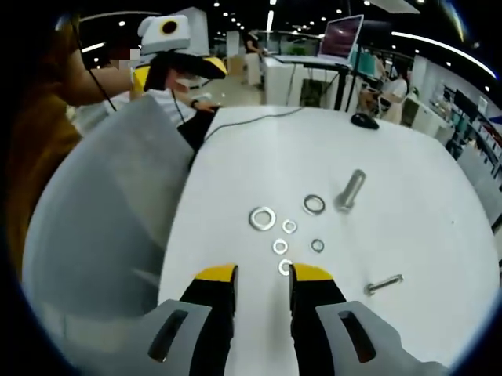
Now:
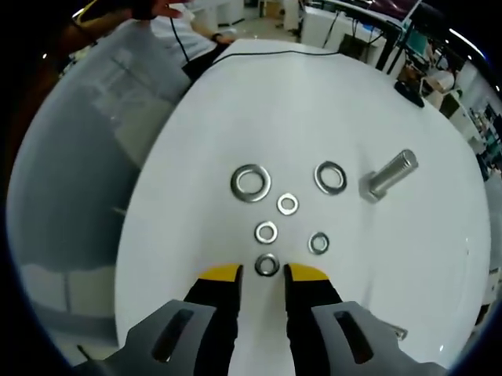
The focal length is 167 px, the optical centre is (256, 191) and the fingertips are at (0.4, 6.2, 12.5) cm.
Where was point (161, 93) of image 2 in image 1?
[172, 162]
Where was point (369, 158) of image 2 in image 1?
[337, 182]
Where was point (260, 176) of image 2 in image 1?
[267, 213]
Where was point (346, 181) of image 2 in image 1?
[324, 204]
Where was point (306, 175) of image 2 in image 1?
[296, 206]
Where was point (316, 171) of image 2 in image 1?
[303, 202]
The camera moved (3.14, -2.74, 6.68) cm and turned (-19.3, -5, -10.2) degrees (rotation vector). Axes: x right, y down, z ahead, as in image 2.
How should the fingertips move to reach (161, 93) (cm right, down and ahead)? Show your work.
In image 1: (172, 162)
Lens distortion: too large to triangulate
Depth ≈ 19.0 cm
Right of the camera ≈ -14.3 cm
Down from the camera ≈ -14.9 cm
From the fingertips = (right, down, depth) - fingertips = (-14.3, -14.9, 19.0) - (0.4, 6.2, 12.5) = (-14.7, -21.1, 6.5) cm
If I closed now, would that point be between the fingertips? no
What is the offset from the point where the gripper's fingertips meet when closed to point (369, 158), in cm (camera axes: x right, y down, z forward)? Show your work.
In image 1: (337, 182)
Lens distortion: too large to triangulate
Depth ≈ 15.8 cm
Right of the camera ≈ 13.1 cm
Down from the camera ≈ -3.8 cm
From the fingertips = (right, down, depth) - fingertips = (13.1, -3.8, 15.8) - (0.4, 6.2, 12.5) = (12.7, -10.0, 3.3) cm
If I closed now, would that point be between the fingertips? no
